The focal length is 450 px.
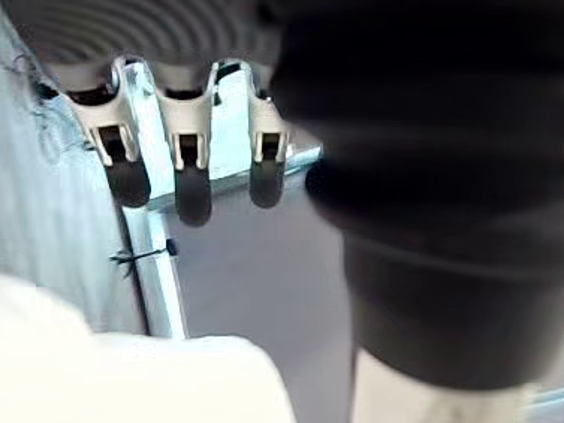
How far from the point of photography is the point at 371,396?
60 mm

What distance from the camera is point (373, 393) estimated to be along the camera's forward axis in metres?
0.059

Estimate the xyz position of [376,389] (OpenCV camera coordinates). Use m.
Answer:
(0.013, 0.024, 0.059)

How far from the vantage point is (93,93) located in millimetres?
114

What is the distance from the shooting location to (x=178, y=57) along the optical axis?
0.251ft

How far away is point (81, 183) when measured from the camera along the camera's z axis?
69.26 inches

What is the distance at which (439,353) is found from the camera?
0.054m

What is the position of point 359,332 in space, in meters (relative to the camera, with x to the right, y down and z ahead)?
(0.010, 0.016, 0.060)

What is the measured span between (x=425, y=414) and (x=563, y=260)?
2.3cm

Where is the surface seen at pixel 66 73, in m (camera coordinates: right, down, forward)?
(-0.046, -0.029, 0.098)

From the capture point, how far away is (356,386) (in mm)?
62

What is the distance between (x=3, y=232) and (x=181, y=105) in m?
1.237

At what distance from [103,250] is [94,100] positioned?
5.701 ft

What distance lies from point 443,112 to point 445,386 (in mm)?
31

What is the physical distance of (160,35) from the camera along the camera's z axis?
0.074 m

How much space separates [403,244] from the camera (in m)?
0.053

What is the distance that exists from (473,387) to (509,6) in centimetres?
4.0

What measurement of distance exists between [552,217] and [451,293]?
0.040 feet
